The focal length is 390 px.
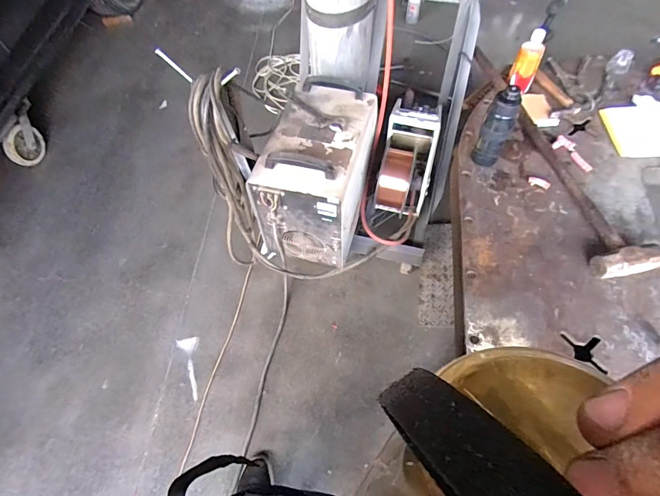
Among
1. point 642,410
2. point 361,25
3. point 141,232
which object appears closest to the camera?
point 642,410

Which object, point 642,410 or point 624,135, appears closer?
point 642,410

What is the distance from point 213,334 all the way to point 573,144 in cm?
138.7

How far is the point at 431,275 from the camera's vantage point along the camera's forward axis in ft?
5.171

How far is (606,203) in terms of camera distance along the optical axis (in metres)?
1.049

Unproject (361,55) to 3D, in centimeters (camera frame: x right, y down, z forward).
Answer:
(10.9, -66.9, 134.6)

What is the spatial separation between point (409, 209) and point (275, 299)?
0.638 meters

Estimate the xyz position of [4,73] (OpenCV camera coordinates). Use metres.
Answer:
(-1.581, -0.845, 1.879)

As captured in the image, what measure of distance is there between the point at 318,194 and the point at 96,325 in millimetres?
1137

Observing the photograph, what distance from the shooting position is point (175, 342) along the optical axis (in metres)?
1.471

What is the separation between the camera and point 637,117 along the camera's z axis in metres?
1.223

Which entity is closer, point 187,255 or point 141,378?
point 141,378

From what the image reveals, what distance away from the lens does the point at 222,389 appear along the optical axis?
1.392m

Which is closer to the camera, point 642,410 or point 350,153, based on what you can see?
point 642,410

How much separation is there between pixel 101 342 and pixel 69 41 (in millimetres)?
1831

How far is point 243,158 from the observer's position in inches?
45.62

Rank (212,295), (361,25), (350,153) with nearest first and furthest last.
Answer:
(350,153) < (361,25) < (212,295)

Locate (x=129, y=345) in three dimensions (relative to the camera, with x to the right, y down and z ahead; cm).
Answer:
(-77.5, 37.5, 149.2)

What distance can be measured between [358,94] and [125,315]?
124.3cm

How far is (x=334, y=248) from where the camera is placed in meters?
1.273

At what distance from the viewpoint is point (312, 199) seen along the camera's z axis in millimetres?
1110

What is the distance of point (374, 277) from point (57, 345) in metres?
1.297

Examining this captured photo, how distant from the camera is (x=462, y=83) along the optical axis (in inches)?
54.15
